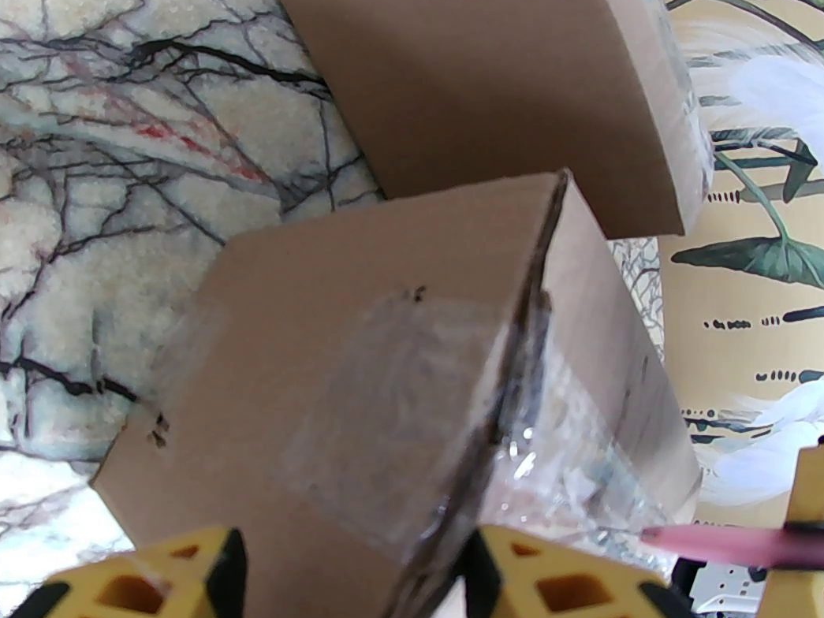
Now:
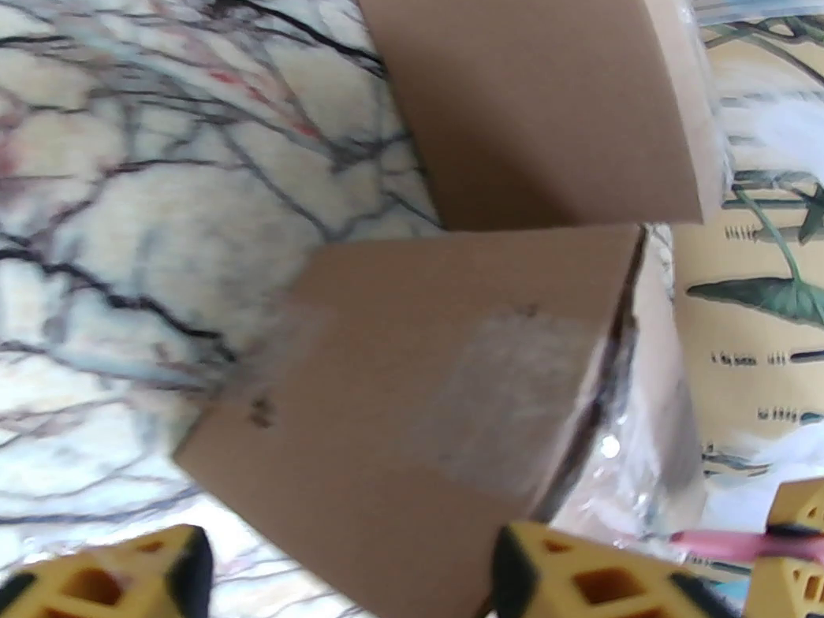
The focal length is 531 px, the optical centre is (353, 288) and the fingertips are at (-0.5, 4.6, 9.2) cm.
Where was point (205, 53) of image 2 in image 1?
[128, 109]
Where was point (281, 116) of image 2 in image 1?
[219, 163]
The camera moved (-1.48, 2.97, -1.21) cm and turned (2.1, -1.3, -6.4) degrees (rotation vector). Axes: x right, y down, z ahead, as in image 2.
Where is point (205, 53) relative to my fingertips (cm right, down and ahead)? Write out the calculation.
Match in image 1: (128, 109)
Lens distortion: too large to triangulate
Estimated depth ≈ 22.2 cm
Right of the camera ≈ -7.0 cm
Down from the camera ≈ -11.0 cm
From the fingertips = (right, down, depth) − fingertips = (-7.0, -11.0, 22.2) − (-0.5, 4.6, 9.2) = (-6.5, -15.6, 13.0) cm
Is that point where the fingertips would close? no
